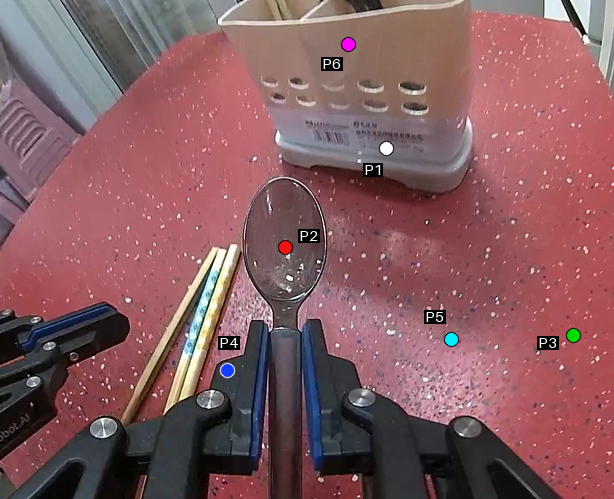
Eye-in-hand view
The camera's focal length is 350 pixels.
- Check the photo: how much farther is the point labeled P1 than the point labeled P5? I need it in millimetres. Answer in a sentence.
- In this image, the point labeled P1 is behind the point labeled P5 by roughly 44 millimeters.
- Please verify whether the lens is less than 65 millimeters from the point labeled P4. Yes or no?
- No.
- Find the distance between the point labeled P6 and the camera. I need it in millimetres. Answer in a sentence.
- Looking through the camera, the point labeled P6 is about 161 millimeters away.
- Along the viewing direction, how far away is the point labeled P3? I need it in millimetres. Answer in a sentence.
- From the lens, the point labeled P3 is about 150 millimeters away.
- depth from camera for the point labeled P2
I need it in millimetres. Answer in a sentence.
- Measured from the camera, the point labeled P2 is 130 millimeters away.
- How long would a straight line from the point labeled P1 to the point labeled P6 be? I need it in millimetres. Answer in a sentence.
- Measured point to point, the point labeled P1 and the point labeled P6 are 76 millimeters apart.
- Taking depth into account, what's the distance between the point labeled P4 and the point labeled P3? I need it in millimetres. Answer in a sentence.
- The straight-line distance between the point labeled P4 and the point labeled P3 is 183 millimeters.
